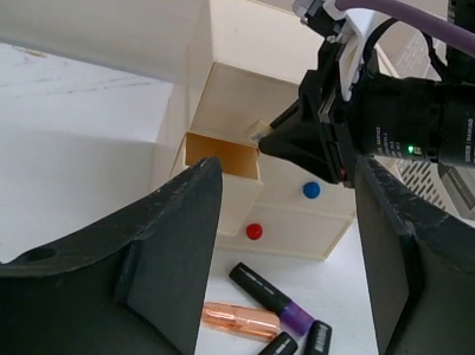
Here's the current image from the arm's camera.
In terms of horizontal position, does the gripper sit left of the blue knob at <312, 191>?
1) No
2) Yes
2

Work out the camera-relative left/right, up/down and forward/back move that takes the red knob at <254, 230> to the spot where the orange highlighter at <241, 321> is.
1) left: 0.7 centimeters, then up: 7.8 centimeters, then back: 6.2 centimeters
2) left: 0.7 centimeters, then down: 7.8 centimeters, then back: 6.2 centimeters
2

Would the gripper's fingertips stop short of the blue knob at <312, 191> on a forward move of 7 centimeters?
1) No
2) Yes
2

